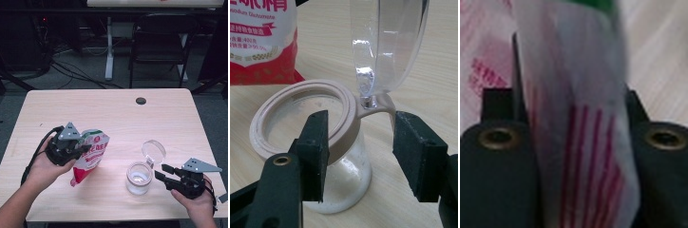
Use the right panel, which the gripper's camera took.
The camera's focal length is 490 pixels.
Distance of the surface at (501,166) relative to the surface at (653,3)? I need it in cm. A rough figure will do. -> about 27 cm
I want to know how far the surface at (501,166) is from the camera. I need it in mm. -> about 73 mm
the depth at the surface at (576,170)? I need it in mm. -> about 75 mm
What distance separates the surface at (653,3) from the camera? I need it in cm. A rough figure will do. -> about 32 cm
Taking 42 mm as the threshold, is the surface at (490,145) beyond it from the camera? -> yes
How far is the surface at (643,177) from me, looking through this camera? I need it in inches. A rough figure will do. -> about 3 in
